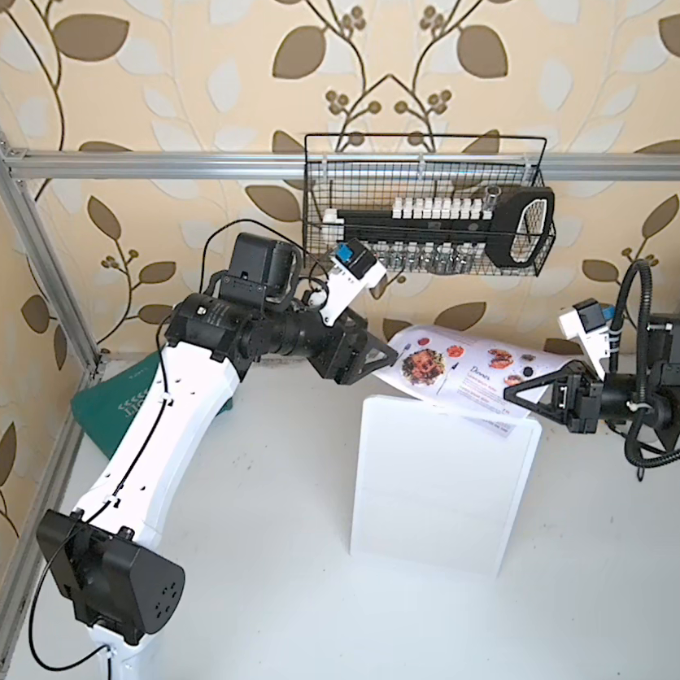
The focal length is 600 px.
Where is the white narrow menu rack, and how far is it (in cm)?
(422, 467), 79.3 cm
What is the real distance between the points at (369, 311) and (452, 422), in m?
0.467
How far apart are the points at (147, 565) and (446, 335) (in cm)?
49.1
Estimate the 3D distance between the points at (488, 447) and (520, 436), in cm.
4.2
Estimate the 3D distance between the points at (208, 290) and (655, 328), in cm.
49.3
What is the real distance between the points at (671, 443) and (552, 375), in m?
0.150
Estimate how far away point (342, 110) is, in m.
0.886
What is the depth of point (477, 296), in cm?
114.1
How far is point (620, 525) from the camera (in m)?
0.990
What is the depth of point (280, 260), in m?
0.609
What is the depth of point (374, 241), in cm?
87.6
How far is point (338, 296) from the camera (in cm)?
65.7
